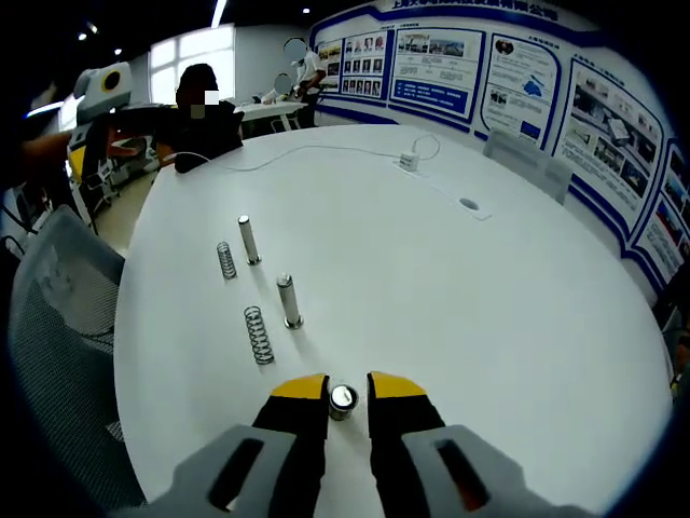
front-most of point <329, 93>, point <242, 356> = point <242, 356>
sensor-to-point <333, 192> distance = 0.365 meters
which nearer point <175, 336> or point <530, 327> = point <175, 336>
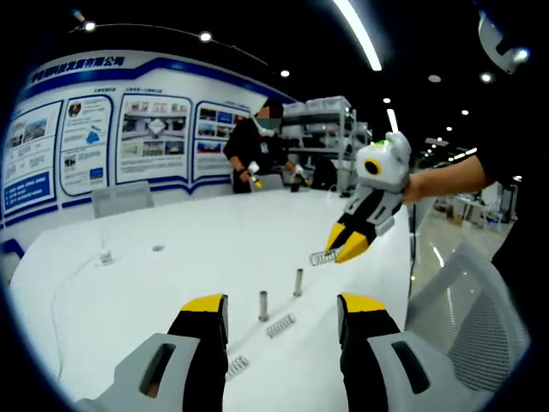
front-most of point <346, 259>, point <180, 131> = point <346, 259>
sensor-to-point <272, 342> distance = 0.209 meters
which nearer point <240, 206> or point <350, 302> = point <350, 302>
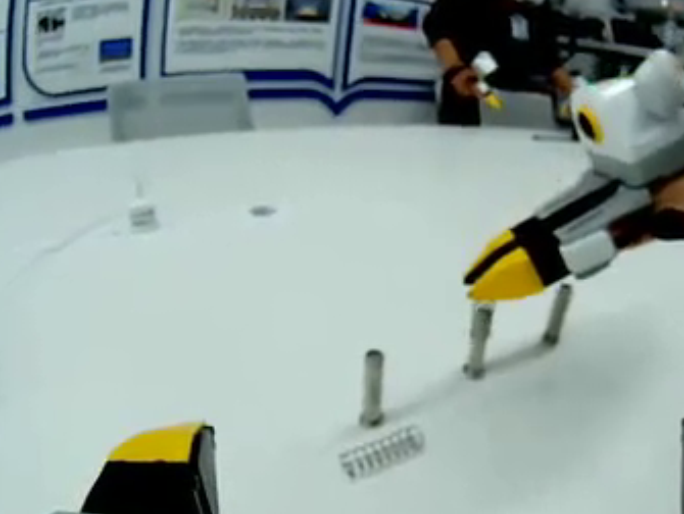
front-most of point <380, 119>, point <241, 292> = point <241, 292>
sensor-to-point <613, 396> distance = 0.278 meters
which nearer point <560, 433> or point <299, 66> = point <560, 433>
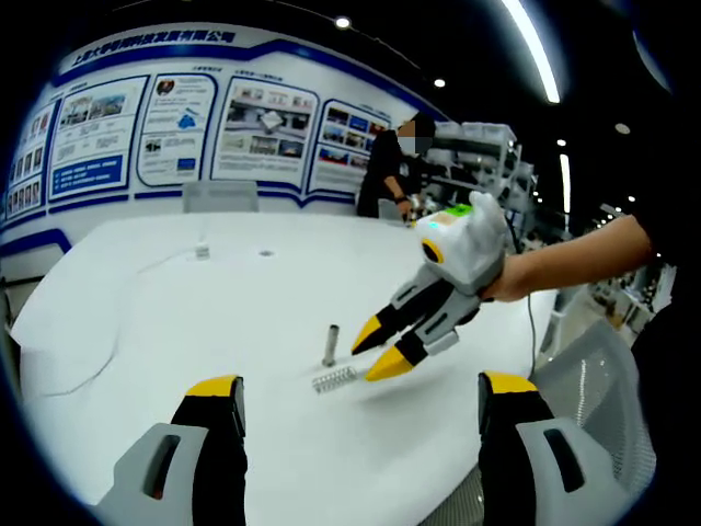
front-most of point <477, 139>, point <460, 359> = point <460, 359>
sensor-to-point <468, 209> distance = 0.179 meters
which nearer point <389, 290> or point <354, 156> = point <389, 290>
